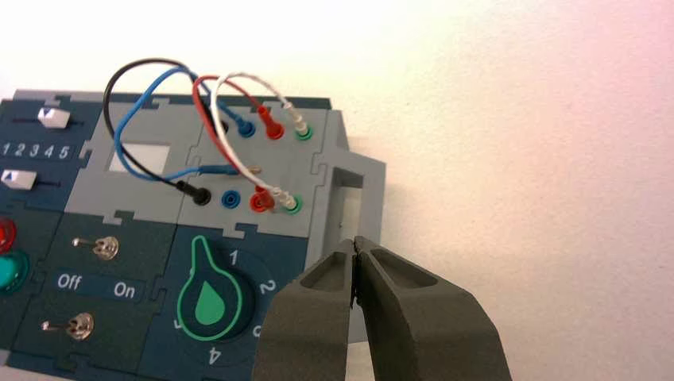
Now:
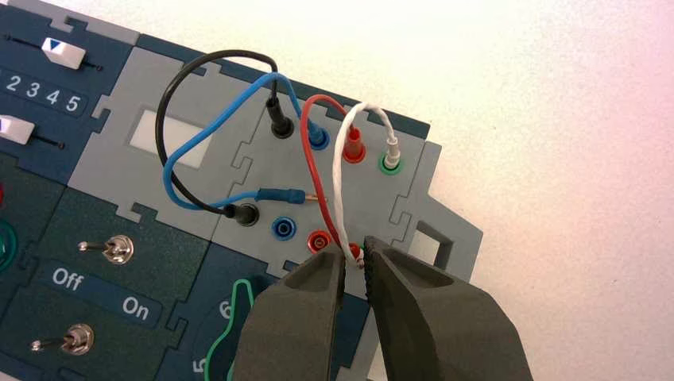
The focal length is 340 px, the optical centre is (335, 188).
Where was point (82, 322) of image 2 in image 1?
[83, 311]
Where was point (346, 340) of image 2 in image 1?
[293, 272]
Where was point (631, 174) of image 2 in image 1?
[529, 110]
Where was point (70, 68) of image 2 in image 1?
[60, 128]
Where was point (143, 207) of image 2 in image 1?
[123, 212]
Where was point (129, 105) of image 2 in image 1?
[106, 143]
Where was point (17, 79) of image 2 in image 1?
[22, 146]
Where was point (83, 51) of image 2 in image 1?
[68, 113]
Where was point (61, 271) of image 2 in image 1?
[64, 277]
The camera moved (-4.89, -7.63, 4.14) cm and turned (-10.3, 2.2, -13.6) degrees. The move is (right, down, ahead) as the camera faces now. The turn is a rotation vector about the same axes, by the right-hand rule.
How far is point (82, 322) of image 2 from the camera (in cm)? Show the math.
Match in image 1: (83, 311)
Lens distortion: small
Corrected for the turn = (83, 311) rotated by (10.3, -2.2, 13.6) degrees = (56, 186)
Shift in y = 186 - 322 = -136 px
Pixels from centre = 186 - 188 = -2 px
Depth = (focal length * move down - pixels from centre * move ahead) / shift = (340 * (-7.63) - (-2) * 4.14) / (-136) = (-2594.2 - (-8.28)) / (-136) = -2585.92 / (-136) = 19.0 cm
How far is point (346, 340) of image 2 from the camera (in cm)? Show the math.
Match in image 1: (293, 272)
Lens distortion: small
Corrected for the turn = (293, 272) rotated by (10.3, -2.2, 13.6) degrees = (270, 197)
Shift in y = 197 - 340 = -143 px
Pixels from centre = 197 - 188 = 9 px
Depth = (focal length * move down - pixels from centre * move ahead) / shift = (340 * (-7.63) - 9 * 4.14) / (-143) = (-2594.2 - 37.26) / (-143) = -2631.46 / (-143) = 18.4 cm
